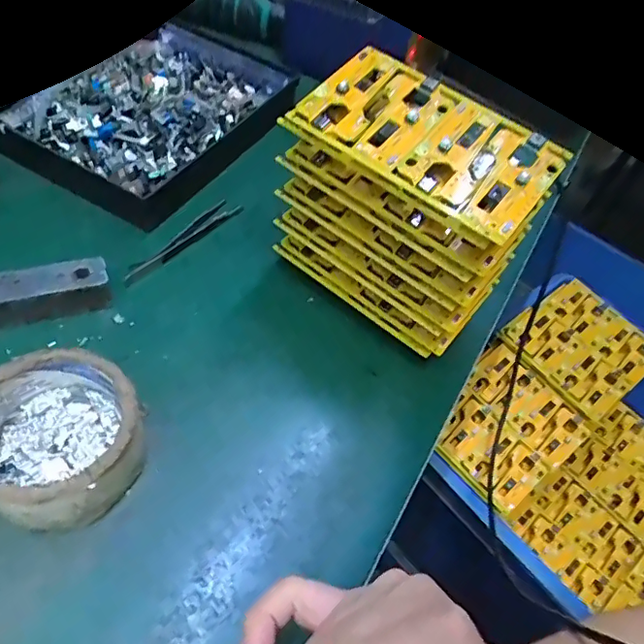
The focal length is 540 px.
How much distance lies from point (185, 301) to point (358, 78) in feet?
0.617

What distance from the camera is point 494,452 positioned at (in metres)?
0.587

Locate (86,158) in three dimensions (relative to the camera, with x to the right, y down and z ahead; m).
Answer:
(-0.191, -0.133, 0.439)

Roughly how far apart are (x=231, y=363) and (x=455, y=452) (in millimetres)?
346

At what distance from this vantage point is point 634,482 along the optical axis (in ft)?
2.338

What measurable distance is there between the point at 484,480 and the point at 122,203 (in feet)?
1.492

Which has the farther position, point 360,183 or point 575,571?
point 575,571

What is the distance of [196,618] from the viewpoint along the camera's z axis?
0.890ft

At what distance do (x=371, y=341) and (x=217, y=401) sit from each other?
11.5cm

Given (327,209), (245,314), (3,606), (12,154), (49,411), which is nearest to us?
(3,606)

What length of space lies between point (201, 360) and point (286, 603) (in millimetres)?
169

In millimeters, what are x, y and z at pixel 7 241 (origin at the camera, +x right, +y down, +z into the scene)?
(-230, -59, 396)

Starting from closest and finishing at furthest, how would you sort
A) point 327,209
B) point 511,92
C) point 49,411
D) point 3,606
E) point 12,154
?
point 3,606 → point 49,411 → point 327,209 → point 12,154 → point 511,92

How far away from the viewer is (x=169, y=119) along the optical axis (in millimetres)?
453

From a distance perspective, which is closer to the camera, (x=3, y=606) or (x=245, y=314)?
(x=3, y=606)

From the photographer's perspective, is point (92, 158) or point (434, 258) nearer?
point (434, 258)

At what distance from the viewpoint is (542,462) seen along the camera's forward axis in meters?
0.601

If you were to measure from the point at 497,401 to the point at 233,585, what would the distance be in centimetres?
43.7

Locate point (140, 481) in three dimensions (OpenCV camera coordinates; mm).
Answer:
(-103, 90, 306)

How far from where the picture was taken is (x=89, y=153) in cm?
44.0

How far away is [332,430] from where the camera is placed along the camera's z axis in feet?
1.128

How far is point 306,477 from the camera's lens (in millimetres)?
322

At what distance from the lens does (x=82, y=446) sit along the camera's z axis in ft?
0.993
